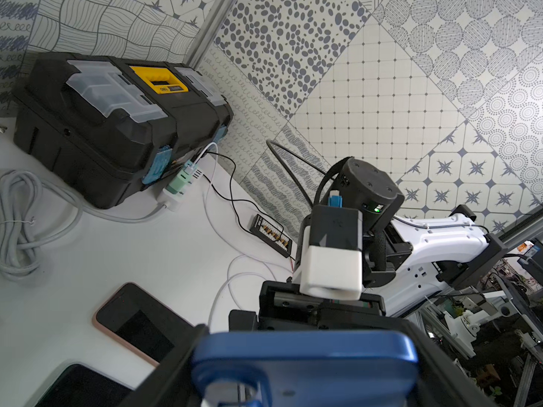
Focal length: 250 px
* **claw tip to the blue phone near [308, 376] distance:** 1.9 cm
